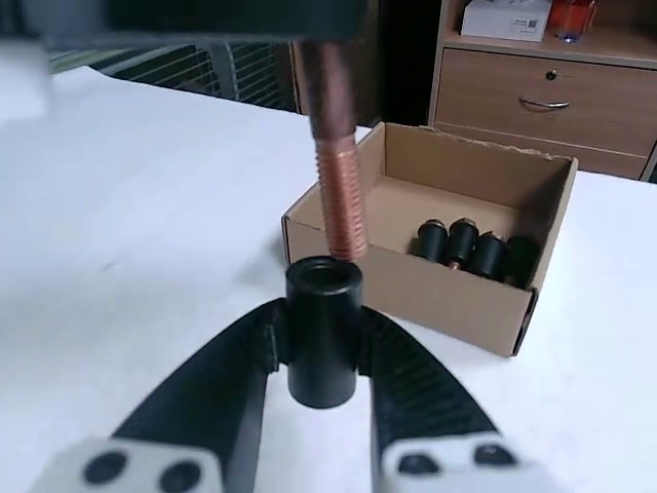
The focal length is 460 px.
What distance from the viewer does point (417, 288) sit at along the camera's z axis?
27.6 centimetres

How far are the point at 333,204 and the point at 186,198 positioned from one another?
1.051 feet

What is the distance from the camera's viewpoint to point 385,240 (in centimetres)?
35.5

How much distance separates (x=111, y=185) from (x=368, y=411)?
32.7 cm

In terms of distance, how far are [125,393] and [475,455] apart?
0.749 ft

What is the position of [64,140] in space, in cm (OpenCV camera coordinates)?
(-29.8, -11.6, 50.7)

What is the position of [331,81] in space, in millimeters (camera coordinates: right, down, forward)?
(-1, -37, 105)

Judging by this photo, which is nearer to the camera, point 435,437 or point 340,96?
point 435,437

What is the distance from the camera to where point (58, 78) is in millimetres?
656

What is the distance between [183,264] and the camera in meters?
0.339

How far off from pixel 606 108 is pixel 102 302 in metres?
1.296

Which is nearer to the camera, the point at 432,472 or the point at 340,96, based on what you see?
the point at 432,472

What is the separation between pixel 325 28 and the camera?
99 mm

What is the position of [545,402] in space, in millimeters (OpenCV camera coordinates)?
(109, 81, 242)

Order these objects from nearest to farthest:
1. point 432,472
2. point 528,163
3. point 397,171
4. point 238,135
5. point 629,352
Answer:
point 432,472 → point 629,352 → point 528,163 → point 397,171 → point 238,135

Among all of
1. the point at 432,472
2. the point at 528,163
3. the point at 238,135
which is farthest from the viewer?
the point at 238,135

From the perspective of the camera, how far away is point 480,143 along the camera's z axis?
371mm

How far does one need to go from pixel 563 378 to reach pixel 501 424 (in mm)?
50

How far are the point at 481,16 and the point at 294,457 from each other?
4.332ft

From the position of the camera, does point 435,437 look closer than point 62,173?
Yes

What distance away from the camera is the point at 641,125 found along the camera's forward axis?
3.916 feet

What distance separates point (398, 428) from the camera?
81 mm

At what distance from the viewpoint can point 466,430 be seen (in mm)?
81
